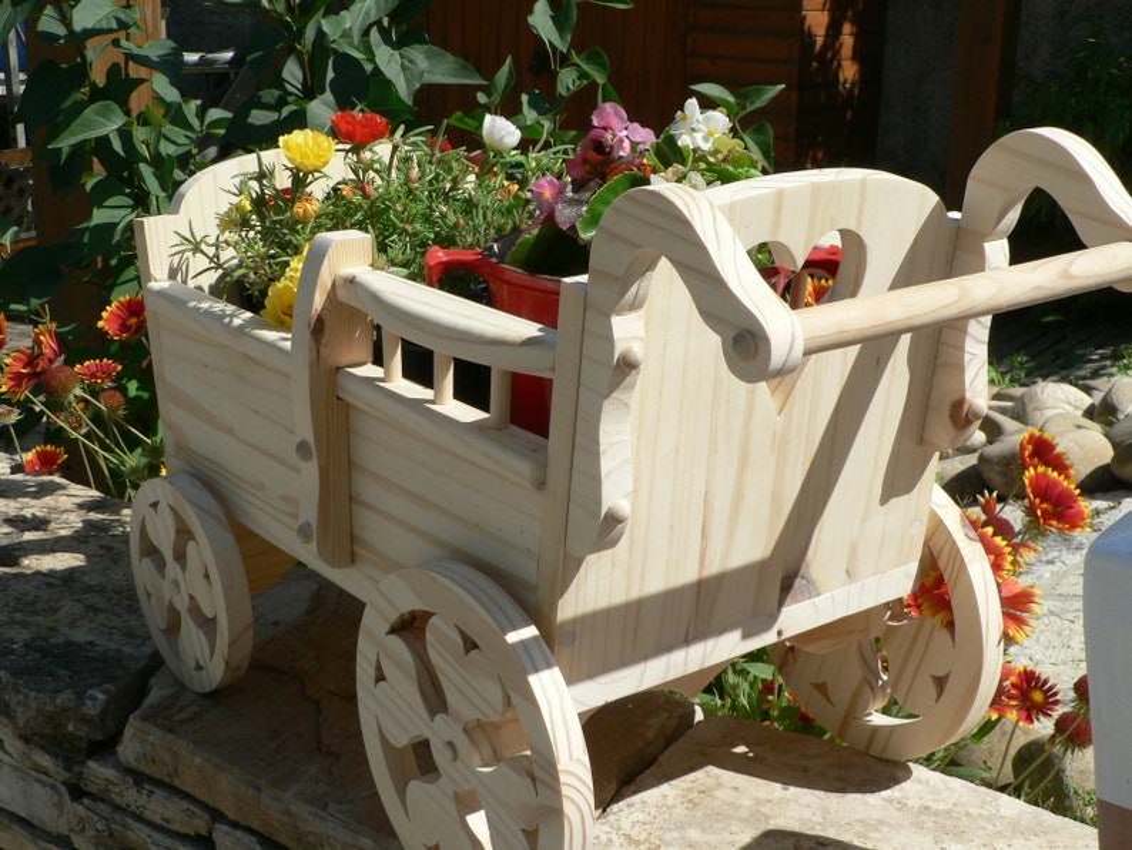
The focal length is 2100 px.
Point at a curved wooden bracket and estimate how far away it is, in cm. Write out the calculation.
Pixel: (317, 394)
Edge pixels: (322, 559), (331, 234)
Size in the image = sqrt((331 - 322)^2 + (559 - 234)^2) = 325 px
Actual size ≈ 24.2 cm
Depth = focal length * actual size / size in the image = 2100 * 24.2 / 325 = 156.4 cm
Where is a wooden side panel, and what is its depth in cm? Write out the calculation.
Pixel: (753, 445)
Edge pixels: (625, 668), (877, 176)
Size in the image = sqrt((877 - 625)^2 + (668 - 176)^2) = 553 px
Actual size ≈ 38.8 cm
Depth = focal length * actual size / size in the image = 2100 * 38.8 / 553 = 147.3 cm
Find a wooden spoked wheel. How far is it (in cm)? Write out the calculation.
Pixel: (469, 716)
Edge pixels: (401, 571), (529, 845)
Size in the image = sqrt((529 - 401)^2 + (845 - 571)^2) = 302 px
Actual size ≈ 21.4 cm
Depth = focal length * actual size / size in the image = 2100 * 21.4 / 302 = 148.8 cm
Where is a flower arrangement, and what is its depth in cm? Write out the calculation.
Pixel: (464, 193)
Edge pixels: (181, 236), (767, 137)
Size in the image = sqrt((767 - 181)^2 + (236 - 137)^2) = 594 px
Actual size ≈ 49.1 cm
Depth = focal length * actual size / size in the image = 2100 * 49.1 / 594 = 173.6 cm
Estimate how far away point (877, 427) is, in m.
1.540
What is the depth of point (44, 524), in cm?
217.8
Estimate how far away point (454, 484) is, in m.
1.495
